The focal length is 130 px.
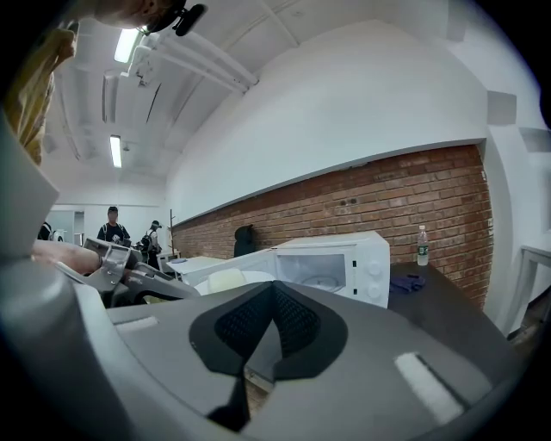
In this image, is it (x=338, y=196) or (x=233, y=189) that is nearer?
(x=338, y=196)

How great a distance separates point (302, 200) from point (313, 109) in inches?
28.71

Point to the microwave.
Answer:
(331, 259)

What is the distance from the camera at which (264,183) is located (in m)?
1.09

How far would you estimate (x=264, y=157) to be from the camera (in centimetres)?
108.9

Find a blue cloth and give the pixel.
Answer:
[406,280]

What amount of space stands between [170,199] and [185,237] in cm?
137.0

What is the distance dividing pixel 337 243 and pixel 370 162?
69.3 centimetres

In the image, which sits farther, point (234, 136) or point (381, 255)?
point (234, 136)

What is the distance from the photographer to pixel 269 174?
1.06m

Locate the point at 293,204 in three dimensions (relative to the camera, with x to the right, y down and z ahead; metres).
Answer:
(0.145, -0.115, 1.084)

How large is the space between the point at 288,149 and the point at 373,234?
0.83 metres

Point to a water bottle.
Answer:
(422, 245)

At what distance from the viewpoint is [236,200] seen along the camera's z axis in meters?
1.36

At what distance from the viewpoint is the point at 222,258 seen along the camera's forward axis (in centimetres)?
173.8

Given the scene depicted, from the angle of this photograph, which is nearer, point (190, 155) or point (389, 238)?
point (389, 238)

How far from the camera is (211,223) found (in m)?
1.90

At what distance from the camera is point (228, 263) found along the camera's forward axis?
40.0cm

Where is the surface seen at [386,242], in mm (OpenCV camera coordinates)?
(336, 74, 324)

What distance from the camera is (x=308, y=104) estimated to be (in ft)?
2.72
